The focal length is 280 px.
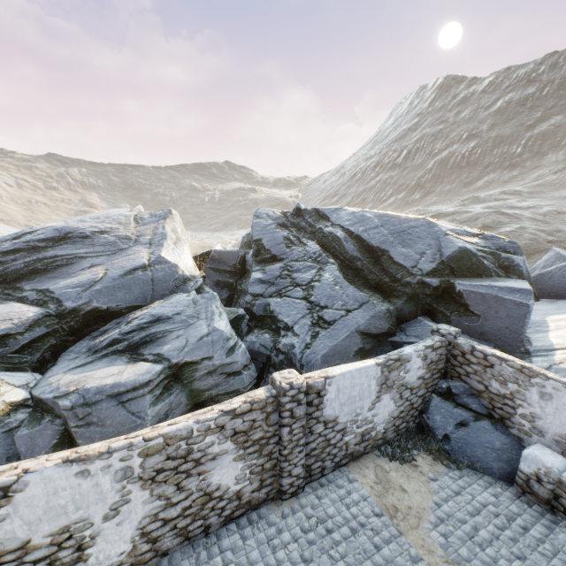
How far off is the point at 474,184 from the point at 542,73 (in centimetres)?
3370

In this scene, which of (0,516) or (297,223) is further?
(297,223)

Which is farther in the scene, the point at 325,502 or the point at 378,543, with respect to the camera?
the point at 325,502

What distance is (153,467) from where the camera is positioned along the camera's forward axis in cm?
545

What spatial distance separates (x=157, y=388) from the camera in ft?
28.3

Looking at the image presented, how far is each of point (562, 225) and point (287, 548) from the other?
40.4m

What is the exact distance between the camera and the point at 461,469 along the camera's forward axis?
311 inches

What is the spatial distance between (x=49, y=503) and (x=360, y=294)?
1029cm

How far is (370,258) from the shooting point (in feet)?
44.5

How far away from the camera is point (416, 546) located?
614 centimetres

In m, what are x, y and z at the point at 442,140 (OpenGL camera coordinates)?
(41.88, 37.47, -74.25)

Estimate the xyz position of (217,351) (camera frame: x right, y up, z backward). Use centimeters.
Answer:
(-228, -240, -992)

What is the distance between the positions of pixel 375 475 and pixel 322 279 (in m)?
7.28

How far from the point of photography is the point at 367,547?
20.1 feet

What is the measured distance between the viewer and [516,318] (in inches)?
392

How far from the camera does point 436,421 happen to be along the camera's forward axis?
28.8 ft

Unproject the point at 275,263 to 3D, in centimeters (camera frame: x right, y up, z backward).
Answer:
(-38, 101, -1441)

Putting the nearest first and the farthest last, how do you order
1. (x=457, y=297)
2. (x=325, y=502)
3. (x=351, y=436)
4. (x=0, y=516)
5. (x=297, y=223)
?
(x=0, y=516), (x=325, y=502), (x=351, y=436), (x=457, y=297), (x=297, y=223)

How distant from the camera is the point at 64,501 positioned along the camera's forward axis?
15.9 ft

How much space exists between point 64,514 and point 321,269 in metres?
10.9

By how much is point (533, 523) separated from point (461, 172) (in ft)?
247

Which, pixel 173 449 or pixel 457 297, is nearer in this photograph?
pixel 173 449

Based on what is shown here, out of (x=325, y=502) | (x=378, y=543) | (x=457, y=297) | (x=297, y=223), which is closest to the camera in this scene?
(x=378, y=543)
